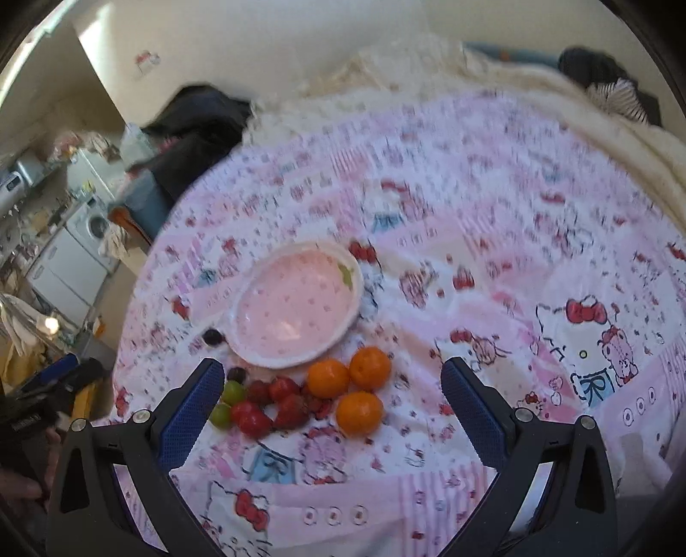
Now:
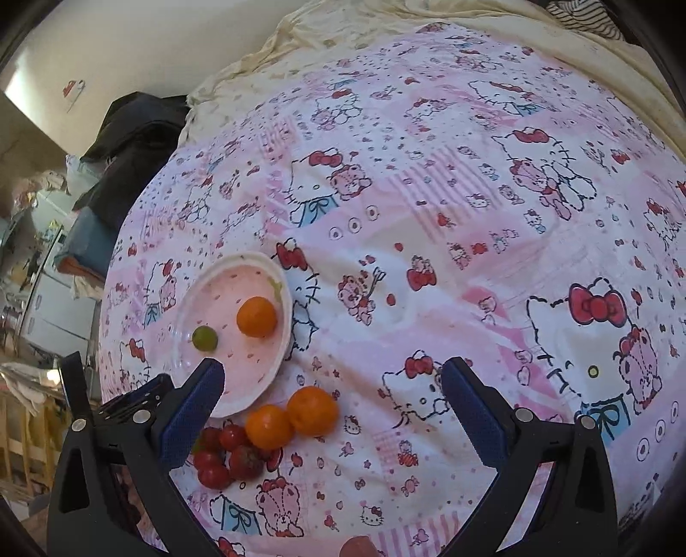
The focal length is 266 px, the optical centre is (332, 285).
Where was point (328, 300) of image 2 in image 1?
[390, 289]
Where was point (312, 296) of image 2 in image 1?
[378, 283]
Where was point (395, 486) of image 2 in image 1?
[435, 433]
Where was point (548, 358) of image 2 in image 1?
[550, 340]
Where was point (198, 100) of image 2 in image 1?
[262, 110]
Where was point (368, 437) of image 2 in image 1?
[415, 391]
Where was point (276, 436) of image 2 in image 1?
[336, 385]
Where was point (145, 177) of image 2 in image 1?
[202, 164]
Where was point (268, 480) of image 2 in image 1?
[317, 427]
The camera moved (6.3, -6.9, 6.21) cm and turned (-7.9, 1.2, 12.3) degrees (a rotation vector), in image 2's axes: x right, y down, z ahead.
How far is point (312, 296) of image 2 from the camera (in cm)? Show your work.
In image 1: (378, 283)
Lens distortion: small
With the camera's turn undone = (378, 283) rotated by (7.9, -1.2, -12.3) degrees = (367, 237)
Disparity in y = 237 − 296 = -59 px
Pixels from centre = 237 − 285 = -48 px
Depth = (focal length × move down − pixels from centre × move ahead) ÷ disparity = (266 × (-6.9) − (-48) × 6.21) ÷ (-59) = (-1835.4 − (-298.08)) ÷ (-59) = -1537.32 ÷ (-59) = 26.1 cm
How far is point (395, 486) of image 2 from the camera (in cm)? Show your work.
In image 1: (435, 433)
Lens distortion: too large to triangulate
Estimated depth ≈ 14.9 cm
